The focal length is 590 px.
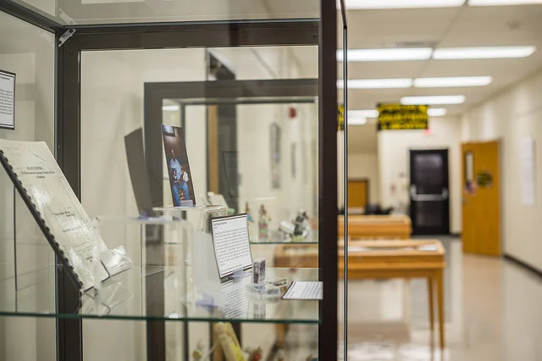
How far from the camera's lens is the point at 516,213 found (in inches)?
434

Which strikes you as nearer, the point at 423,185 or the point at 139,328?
the point at 139,328

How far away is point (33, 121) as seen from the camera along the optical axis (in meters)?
1.61

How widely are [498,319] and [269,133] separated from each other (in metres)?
4.76

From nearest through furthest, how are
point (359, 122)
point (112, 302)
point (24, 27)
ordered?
point (112, 302), point (24, 27), point (359, 122)

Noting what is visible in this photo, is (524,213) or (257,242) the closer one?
(257,242)

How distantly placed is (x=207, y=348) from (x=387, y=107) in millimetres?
9779

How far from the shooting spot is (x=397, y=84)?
1026 cm

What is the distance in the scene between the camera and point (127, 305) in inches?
49.2

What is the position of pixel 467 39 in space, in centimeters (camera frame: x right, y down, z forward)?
(232, -167, 700)

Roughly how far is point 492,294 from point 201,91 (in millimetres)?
6876

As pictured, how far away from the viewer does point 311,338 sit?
1.44 metres

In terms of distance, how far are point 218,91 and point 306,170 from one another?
16.9 inches

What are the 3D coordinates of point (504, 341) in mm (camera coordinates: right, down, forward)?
(2147, 1477, 5438)

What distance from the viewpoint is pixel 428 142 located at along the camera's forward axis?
16.3 m

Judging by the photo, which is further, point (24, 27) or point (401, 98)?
point (401, 98)

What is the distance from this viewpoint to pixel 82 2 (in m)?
1.60

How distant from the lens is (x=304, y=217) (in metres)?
1.89

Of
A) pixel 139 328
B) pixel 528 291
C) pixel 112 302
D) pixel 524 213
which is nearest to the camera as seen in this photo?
pixel 112 302

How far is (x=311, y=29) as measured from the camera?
1.54 metres

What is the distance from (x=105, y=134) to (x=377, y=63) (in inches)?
279

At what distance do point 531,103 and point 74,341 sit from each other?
9.64m

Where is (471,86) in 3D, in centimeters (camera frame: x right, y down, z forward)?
(368, -172, 1086)
